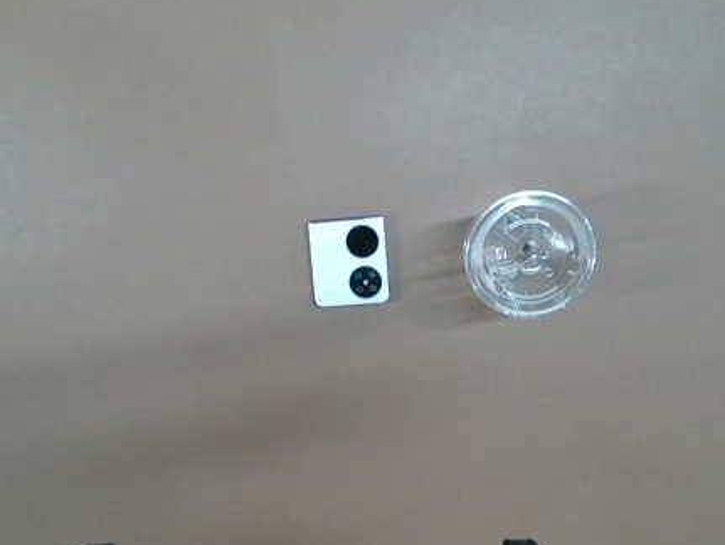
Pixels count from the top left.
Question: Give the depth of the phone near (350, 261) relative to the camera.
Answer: 25 in

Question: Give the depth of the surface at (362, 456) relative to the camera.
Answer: 27 in

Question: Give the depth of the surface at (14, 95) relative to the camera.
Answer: 26 in

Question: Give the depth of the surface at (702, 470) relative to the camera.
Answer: 26 in

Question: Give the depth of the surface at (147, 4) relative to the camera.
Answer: 25 in

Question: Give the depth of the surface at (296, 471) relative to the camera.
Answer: 27 in

